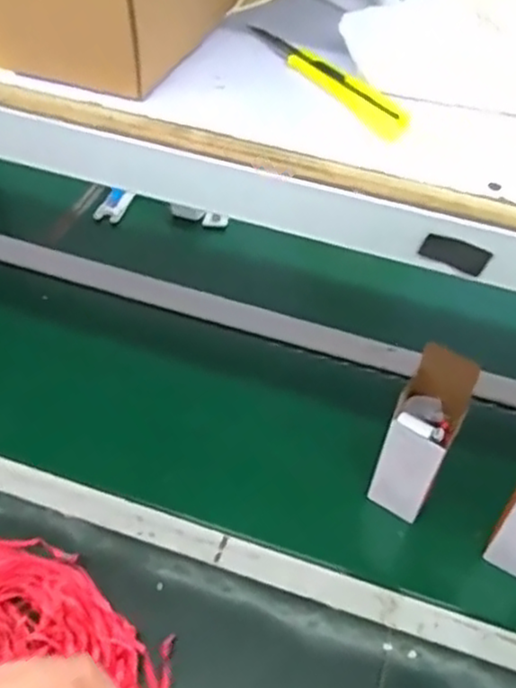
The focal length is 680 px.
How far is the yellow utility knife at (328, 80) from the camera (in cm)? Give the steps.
Edges: (253, 26), (396, 139)
Physical span across the line of sight ~ 11.5 cm
Span in the image = sqrt((396 - 253)**2 + (139 - 26)**2) = 182 px
Distance = focal length * physical span / span in the image = 680 * 11.5 / 182 = 43.0 cm
